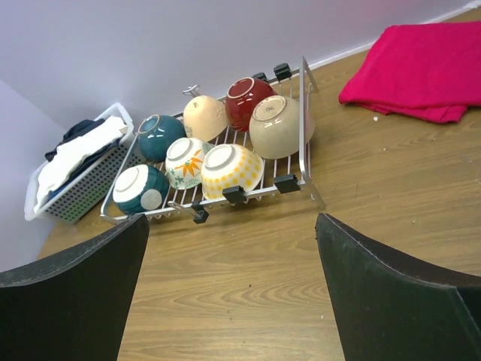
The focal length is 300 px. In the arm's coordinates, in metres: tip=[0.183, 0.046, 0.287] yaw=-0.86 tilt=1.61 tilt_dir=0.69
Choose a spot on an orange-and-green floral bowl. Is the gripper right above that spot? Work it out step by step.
Orange-and-green floral bowl: at (186, 156)
Where the gripper would land: (353, 346)
Error right in the image ≈ -0.204 m
Error up in the image ≈ 0.324 m
Image right, in the arm's axes = (cos(yaw), sin(yaw)) = (cos(-0.86), sin(-0.86)) = (0.652, -0.758)
Image up, in the arm's axes = (-sin(yaw), cos(yaw)) = (0.758, 0.652)
Move = error right × image right + error up × image up = -0.204 × (0.652, -0.758) + 0.324 × (0.758, 0.652) = (0.113, 0.366) m
New position = tip + move = (0.183, 0.046) + (0.113, 0.366) = (0.296, 0.412) m
Length of the move = √(0.113² + 0.366²) = 0.383 m
Lined up (within 0.02 m)? 0.383 ≥ 0.02, so no
